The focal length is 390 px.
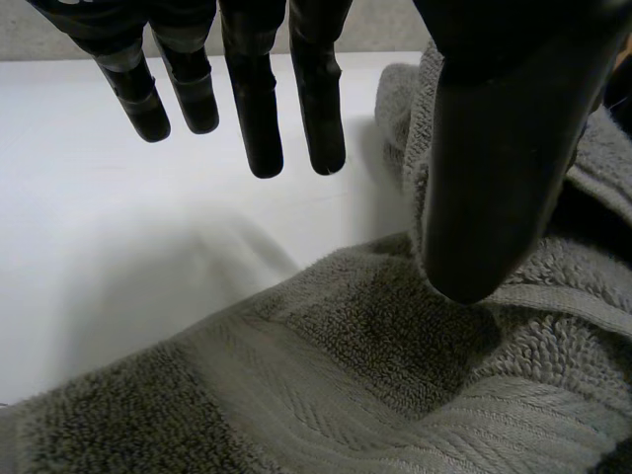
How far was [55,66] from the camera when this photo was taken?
1.796 ft

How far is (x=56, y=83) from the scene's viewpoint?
487mm

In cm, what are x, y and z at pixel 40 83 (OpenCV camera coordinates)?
(-34.6, -19.7, 48.1)

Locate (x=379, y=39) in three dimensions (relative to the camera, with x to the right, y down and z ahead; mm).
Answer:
(139, -445, 855)

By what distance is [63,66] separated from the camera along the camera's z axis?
551mm

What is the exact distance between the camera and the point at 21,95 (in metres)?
0.443

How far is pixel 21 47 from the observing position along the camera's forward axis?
1.825ft

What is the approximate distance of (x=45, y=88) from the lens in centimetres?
46.9

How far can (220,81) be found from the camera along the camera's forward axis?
56.9 centimetres

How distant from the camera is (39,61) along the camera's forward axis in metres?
0.565

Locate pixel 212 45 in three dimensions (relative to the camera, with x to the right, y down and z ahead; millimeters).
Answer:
(-185, -346, 685)

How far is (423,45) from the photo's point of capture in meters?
0.922
